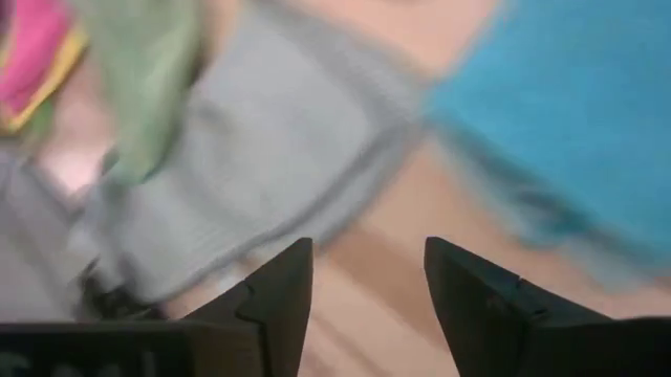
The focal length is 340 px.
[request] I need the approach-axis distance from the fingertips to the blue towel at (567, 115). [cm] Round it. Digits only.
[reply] 7
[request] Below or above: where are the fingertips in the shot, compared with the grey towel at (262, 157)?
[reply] below
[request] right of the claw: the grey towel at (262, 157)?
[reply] no
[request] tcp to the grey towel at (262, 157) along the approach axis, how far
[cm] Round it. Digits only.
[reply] 16
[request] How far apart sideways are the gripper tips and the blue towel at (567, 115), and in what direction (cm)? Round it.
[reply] right: 10
